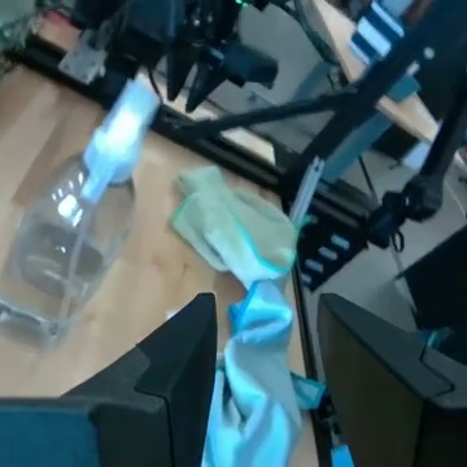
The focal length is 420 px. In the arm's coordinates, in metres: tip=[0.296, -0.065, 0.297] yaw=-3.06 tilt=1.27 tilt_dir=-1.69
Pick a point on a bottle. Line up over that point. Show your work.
Bottle: at (75, 222)
Going straight down, the gripper lands: below the picture
Error right in the picture ≈ -0.049 m
Error up in the picture ≈ 0.151 m
Picture right, in the arm's axes = (cos(yaw), sin(yaw)) = (cos(-3.06), sin(-3.06)) = (-0.997, -0.082)
Picture up, in the arm's axes = (-sin(yaw), cos(yaw)) = (0.082, -0.997)
Move = error right × picture right + error up × picture up = -0.049 × (-0.997, -0.082) + 0.151 × (0.082, -0.997) = (0.061, -0.147) m
Target = tip + move = (0.296, -0.065) + (0.061, -0.147) = (0.357, -0.212) m
Length of the move = √(0.061² + (-0.147)²) = 0.159 m
Lined up before the move (within 0.02 m)? 0.159 ≥ 0.02, so no
